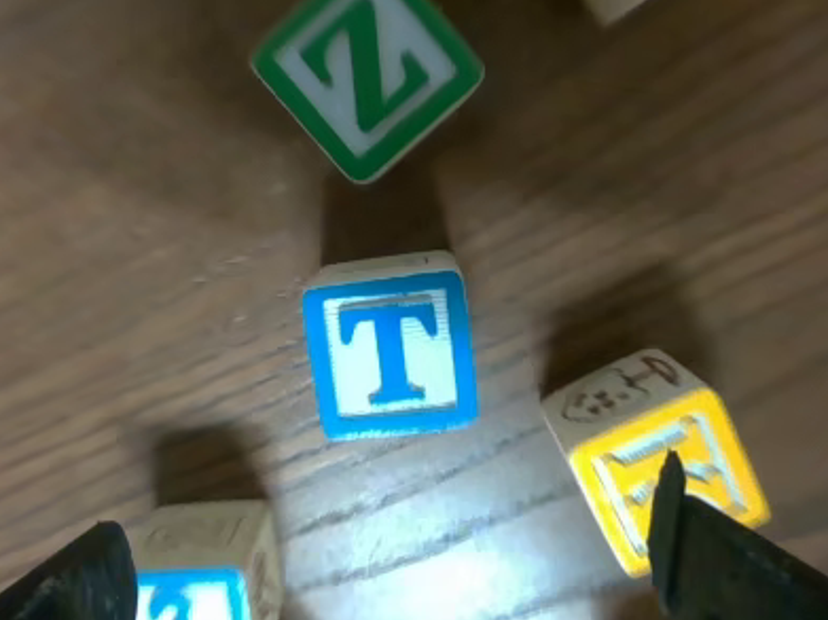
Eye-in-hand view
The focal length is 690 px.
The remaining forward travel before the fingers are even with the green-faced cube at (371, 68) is 53 millimeters.
